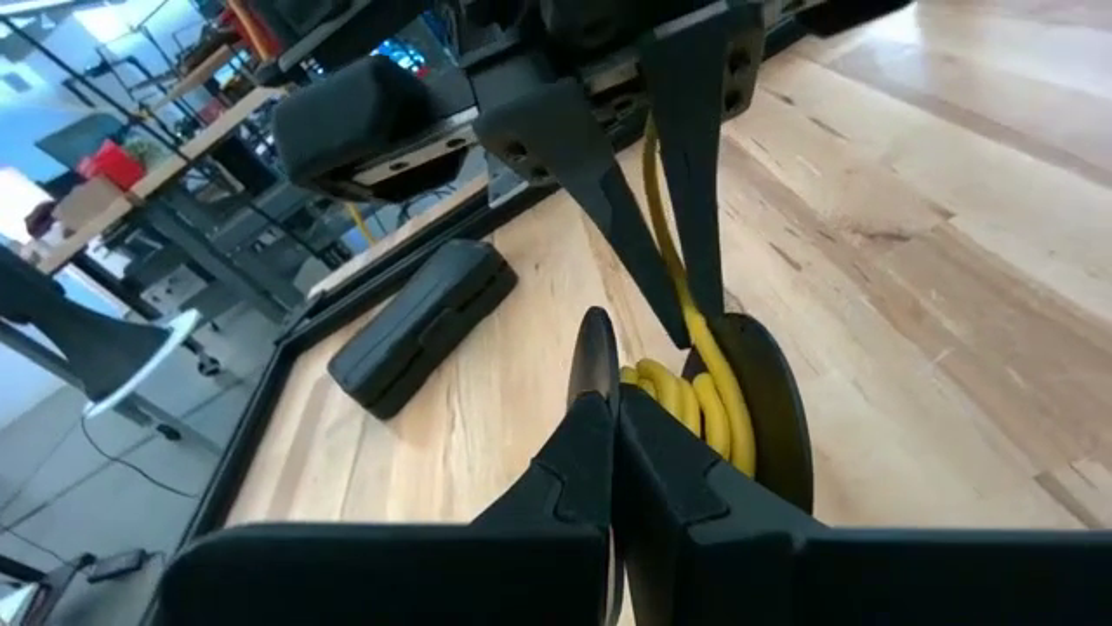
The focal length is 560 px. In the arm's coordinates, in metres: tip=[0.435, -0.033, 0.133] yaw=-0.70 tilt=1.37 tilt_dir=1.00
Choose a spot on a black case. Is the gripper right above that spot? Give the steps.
Black case: at (421, 326)
Where the gripper would land: below the picture
Offset right in the picture ≈ -0.184 m
Offset up in the picture ≈ 0.267 m
Picture right, in the arm's axes = (cos(yaw), sin(yaw)) = (cos(-0.70), sin(-0.70)) = (0.765, -0.644)
Picture up, in the arm's axes = (-sin(yaw), cos(yaw)) = (0.644, 0.765)
Move = offset right × picture right + offset up × picture up = -0.184 × (0.765, -0.644) + 0.267 × (0.644, 0.765) = (0.031, 0.323) m
Target = tip + move = (0.435, -0.033) + (0.031, 0.323) = (0.466, 0.290) m
Distance to move = √(0.031² + 0.323²) = 0.324 m
Lined up (within 0.02 m)? 0.324 ≥ 0.02, so no
